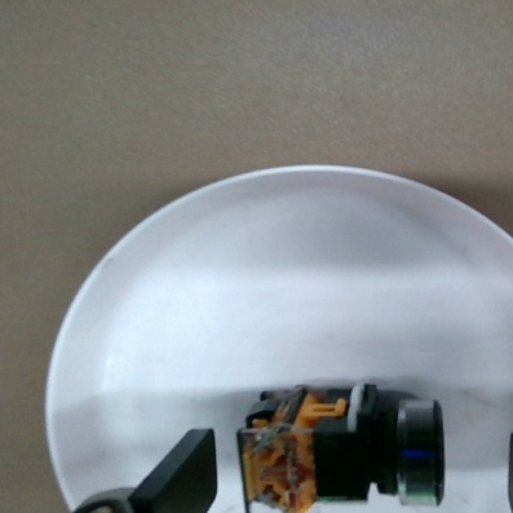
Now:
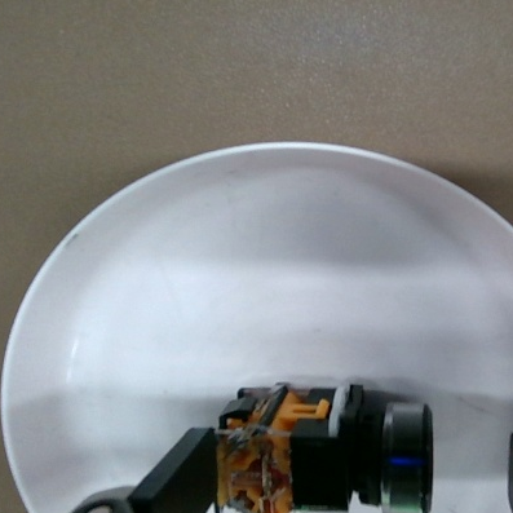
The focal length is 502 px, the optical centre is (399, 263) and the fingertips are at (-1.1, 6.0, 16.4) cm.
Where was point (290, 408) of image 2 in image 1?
[310, 408]
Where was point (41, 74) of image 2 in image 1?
[72, 115]
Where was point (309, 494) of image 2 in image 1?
[331, 486]
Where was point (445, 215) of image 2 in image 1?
[443, 224]
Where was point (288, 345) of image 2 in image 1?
[305, 350]
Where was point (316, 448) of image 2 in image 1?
[336, 444]
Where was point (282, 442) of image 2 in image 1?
[305, 438]
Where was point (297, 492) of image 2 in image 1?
[320, 485]
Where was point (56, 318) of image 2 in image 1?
[93, 334]
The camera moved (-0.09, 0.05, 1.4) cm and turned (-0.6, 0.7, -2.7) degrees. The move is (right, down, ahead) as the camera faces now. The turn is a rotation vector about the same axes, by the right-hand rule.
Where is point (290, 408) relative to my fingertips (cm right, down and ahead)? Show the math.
Match in image 1: (310, 408)
Lens distortion: small
With the camera's turn undone = (310, 408) rotated by (0.6, -0.7, 2.7) degrees = (297, 398)
Shift in y = 398 − 408 = -10 px
Pixels from centre = 398 − 263 = 135 px
Depth = (focal length × move down − pixels from centre × move ahead) ÷ shift = (502 × 0.05 − 135 × 1.4) ÷ (-10) = (25.1 − 189) ÷ (-10) = -163.9 ÷ (-10) = 16.4 cm
Right of the camera = (x − centre x) × depth ÷ focal length = (290 − 399) × 16.4 ÷ 502 = -3.6 cm
Down from the camera = (y − centre y) × depth ÷ focal length = (408 − 263) × 16.4 ÷ 502 = 4.7 cm
Offset = (right, down, depth) − fingertips = (-3.6, 4.7, 16.4) − (-1.1, 6.0, 16.4) = (-2.5, -1.3, 0.0) cm
Is that point where the fingertips would close? maybe
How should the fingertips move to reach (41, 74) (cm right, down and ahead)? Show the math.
Match in image 1: (72, 115)
Lens distortion: small
With the camera's turn undone = (72, 115) rotated by (0.6, -0.7, 2.7) degrees = (70, 92)
Shift in x = 70 − 41 = 29 px
Pixels from centre = 70 − 399 = -329 px
Depth = (focal length × move right − pixels from centre × move ahead) ÷ shift = (502 × (-0.09) − (-329) × 1.4) ÷ 29 = (-45.18 − (-460.6)) ÷ 29 = 415.42 ÷ 29 = 14.3 cm
Right of the camera ≈ -10.3 cm
Down from the camera ≈ -5.5 cm
Offset = (right, down, depth) − fingertips = (-10.3, -5.5, 14.3) − (-1.1, 6.0, 16.4) = (-9.2, -11.5, -2.1) cm
Is that point where the fingertips would close? no
